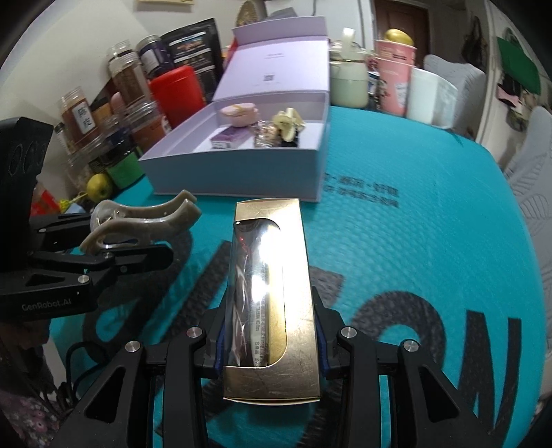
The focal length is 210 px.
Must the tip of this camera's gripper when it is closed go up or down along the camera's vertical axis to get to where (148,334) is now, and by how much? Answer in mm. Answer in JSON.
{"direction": "down", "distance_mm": 44}

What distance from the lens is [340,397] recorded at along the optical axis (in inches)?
3.81

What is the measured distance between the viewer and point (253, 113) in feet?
0.99

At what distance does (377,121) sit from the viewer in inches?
12.08

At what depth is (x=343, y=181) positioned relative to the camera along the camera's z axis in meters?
0.22

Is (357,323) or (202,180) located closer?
(357,323)

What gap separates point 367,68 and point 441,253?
40.6 centimetres

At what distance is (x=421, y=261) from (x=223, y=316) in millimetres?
158

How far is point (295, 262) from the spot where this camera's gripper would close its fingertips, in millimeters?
46

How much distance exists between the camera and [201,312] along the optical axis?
14.7cm

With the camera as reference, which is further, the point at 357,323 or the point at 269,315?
the point at 357,323

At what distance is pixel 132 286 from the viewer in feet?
0.55

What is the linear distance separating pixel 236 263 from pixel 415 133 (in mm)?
366

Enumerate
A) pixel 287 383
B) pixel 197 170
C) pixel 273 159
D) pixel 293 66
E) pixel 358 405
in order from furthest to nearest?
pixel 293 66 > pixel 197 170 > pixel 273 159 > pixel 287 383 > pixel 358 405

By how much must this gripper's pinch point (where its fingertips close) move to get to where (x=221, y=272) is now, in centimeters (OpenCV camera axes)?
(-4.2, -0.6, 3.9)

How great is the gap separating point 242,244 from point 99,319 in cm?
18.0

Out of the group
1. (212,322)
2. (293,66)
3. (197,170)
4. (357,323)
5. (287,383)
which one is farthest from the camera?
(293,66)

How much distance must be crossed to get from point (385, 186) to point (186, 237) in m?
0.22

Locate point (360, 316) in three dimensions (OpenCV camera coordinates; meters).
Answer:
(0.060, 0.056, 0.129)

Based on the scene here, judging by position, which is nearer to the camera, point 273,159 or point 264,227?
point 264,227

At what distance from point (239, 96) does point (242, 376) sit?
411 mm

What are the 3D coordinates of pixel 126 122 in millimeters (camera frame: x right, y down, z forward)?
(-258, -199, 272)

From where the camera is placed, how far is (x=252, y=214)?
0.364ft

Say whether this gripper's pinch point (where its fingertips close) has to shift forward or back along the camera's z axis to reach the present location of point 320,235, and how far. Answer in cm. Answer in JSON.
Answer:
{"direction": "forward", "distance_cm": 4.8}

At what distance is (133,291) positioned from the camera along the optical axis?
0.17 metres

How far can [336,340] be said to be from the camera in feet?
0.24

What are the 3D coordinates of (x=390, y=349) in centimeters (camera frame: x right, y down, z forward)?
(4.8, 4.6, 6.6)
